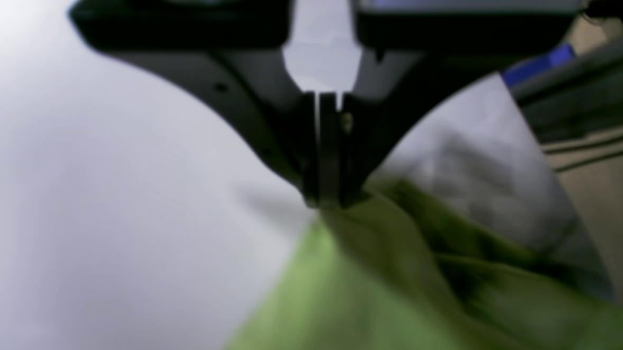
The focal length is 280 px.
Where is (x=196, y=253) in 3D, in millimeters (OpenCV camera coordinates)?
(-53, 36, 134)

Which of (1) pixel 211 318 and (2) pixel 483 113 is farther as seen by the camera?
(2) pixel 483 113

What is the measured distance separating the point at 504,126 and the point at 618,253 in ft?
4.88

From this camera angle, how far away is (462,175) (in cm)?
16.9

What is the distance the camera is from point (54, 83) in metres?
0.13

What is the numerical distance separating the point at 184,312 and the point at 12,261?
0.235 feet

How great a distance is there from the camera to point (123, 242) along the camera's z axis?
0.13m

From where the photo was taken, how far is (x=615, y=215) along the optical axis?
3.679 feet

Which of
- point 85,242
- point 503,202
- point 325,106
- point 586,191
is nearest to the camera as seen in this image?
point 325,106

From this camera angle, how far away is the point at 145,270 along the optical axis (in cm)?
12.9

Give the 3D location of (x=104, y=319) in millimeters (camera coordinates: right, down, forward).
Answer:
(-86, 60, 123)

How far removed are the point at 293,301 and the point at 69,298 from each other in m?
0.09

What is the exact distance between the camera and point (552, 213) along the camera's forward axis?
0.18 meters

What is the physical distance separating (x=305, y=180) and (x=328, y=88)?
78 mm

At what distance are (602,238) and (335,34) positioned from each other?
1.50m

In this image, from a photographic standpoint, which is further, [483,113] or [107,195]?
[483,113]

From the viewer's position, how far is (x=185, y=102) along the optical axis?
0.14 metres

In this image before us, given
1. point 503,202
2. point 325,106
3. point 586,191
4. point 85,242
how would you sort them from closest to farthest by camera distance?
point 325,106 → point 85,242 → point 503,202 → point 586,191

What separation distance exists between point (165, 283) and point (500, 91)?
0.22m

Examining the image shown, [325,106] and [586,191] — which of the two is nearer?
[325,106]

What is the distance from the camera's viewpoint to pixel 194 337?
0.13 meters

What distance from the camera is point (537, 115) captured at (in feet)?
0.82

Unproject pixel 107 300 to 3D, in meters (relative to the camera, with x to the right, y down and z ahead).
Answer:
(-0.085, 0.052, 0.125)
